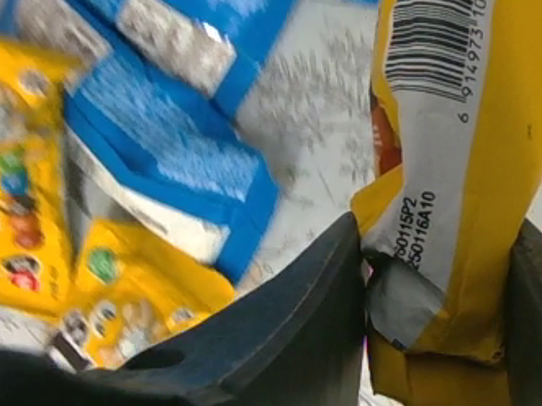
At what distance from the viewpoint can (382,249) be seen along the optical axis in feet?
0.412

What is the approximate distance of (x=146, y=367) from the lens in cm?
7.9

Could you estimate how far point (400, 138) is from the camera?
4.92 inches

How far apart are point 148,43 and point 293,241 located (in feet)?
0.297

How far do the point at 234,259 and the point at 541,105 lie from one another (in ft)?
0.560

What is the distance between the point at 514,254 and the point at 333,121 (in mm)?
151

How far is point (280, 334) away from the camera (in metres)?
0.086

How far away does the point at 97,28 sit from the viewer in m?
0.266

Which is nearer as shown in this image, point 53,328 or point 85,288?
point 85,288

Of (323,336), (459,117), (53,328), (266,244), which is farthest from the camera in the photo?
(53,328)

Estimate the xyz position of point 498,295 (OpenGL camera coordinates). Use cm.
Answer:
(4.1, -1.7, -12.4)

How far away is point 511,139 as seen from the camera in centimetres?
12.2

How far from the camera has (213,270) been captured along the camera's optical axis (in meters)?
0.289

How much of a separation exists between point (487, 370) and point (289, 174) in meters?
0.151

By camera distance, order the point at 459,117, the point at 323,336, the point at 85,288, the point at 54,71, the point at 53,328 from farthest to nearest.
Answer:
1. the point at 53,328
2. the point at 85,288
3. the point at 54,71
4. the point at 459,117
5. the point at 323,336

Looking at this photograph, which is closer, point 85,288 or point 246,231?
point 246,231

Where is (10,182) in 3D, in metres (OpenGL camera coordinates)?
(-0.089, 0.008, -0.276)

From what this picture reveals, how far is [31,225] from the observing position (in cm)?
29.2

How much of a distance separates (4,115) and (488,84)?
7.35 inches

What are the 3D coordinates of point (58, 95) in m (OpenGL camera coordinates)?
(-0.071, 0.038, -0.265)

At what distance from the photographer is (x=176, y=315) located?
0.278m

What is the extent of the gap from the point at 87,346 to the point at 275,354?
0.227 meters

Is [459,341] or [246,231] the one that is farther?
[246,231]
